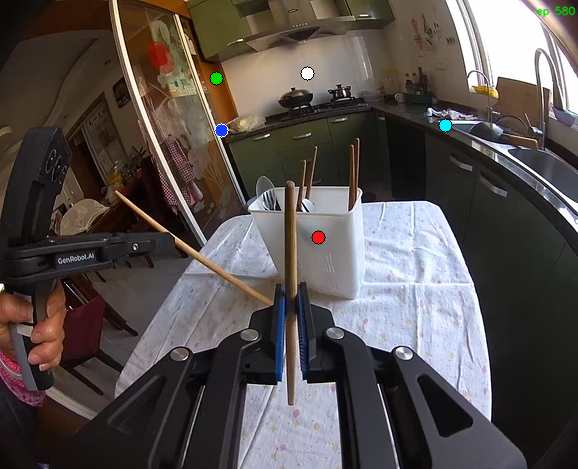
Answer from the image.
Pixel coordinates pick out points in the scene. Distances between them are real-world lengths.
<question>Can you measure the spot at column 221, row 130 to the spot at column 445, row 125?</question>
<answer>1.72 m.</answer>
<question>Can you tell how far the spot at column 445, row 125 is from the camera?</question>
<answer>0.69 m.</answer>
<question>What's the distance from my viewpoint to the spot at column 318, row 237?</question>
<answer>0.26 m.</answer>
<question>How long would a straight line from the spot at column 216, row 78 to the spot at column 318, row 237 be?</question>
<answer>2.28 m.</answer>
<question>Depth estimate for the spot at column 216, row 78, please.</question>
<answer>1.72 m.</answer>
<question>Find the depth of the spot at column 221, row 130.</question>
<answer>1.76 m.</answer>
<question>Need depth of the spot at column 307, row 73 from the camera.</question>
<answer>1.78 m.</answer>
